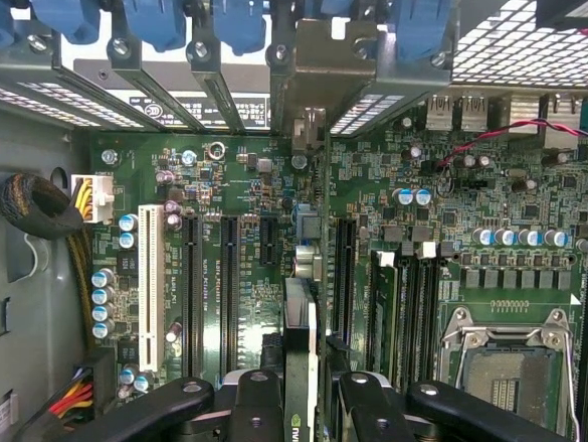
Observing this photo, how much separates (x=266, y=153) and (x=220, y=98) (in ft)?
0.253

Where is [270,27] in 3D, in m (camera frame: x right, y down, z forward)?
(-0.006, -0.048, 0.097)

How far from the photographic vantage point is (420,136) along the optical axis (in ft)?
0.696

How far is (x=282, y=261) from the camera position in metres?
0.215

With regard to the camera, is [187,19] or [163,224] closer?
[187,19]

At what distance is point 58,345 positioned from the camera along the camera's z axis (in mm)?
189

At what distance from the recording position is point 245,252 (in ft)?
0.698

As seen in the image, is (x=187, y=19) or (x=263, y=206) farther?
(x=263, y=206)

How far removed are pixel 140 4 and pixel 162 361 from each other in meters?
0.178

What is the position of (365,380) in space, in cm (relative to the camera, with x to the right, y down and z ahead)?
(1.9, 4.2, 10.5)

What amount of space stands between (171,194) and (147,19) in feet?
0.423

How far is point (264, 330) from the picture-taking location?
0.216 m

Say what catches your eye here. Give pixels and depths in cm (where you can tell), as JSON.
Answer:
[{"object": "green motherboard", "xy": [264, 279], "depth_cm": 21.5}, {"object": "thin black rectangular gpu card", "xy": [301, 380]}]

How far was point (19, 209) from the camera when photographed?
0.143 metres

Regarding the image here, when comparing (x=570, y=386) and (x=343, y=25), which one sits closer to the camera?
(x=343, y=25)

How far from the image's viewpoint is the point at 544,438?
0.079m

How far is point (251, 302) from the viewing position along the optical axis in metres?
0.215

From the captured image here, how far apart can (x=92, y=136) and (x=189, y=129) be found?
0.051 meters
